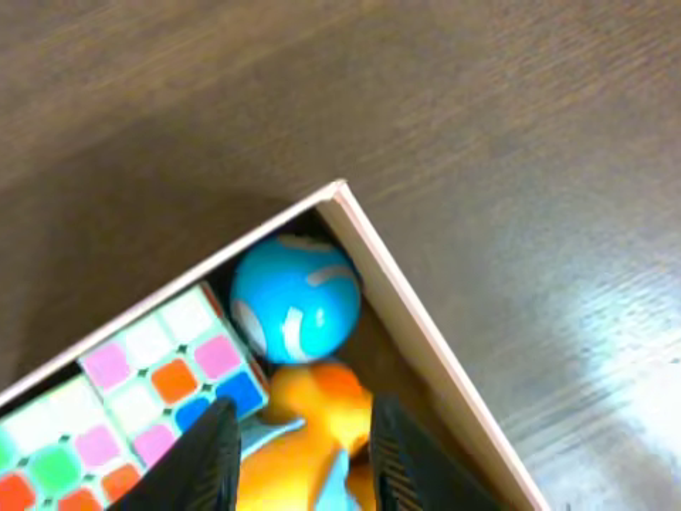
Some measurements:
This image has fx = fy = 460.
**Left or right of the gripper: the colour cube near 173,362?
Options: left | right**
left

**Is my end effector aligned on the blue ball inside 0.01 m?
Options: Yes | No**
No

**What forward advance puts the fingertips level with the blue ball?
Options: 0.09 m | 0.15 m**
0.09 m

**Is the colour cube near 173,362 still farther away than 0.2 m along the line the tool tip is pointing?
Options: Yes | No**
No

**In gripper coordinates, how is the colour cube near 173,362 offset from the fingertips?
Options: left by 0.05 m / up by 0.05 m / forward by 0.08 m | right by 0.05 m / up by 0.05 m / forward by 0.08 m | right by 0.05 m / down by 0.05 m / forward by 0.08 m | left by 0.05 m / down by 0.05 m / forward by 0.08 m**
left by 0.05 m / down by 0.05 m / forward by 0.08 m

